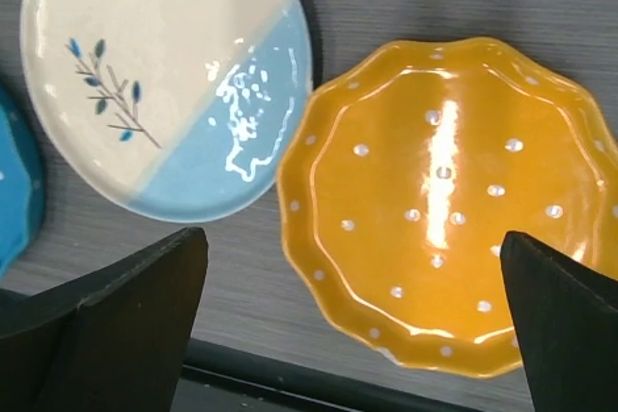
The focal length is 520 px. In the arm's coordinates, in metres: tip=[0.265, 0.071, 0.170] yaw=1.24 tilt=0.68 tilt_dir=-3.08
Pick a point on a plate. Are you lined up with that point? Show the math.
Plate: at (442, 148)
Where the gripper would land, going straight down: (434, 143)
Offset right in the picture ≈ 0.004 m
Offset up in the picture ≈ -0.002 m
Picture right, in the arm's axes = (cos(yaw), sin(yaw)) = (cos(1.24), sin(1.24)) = (0.325, 0.946)
Picture up, in the arm's axes = (-sin(yaw), cos(yaw)) = (-0.946, 0.325)
Move = offset right × picture right + offset up × picture up = 0.004 × (0.325, 0.946) + (-0.002) × (-0.946, 0.325) = (0.003, 0.003) m
New position = tip + move = (0.265, 0.071) + (0.003, 0.003) = (0.268, 0.074) m
Length of the move = √(0.003² + 0.003²) = 0.004 m
Lined up (within 0.02 m)? 0.004 < 0.02, so yes
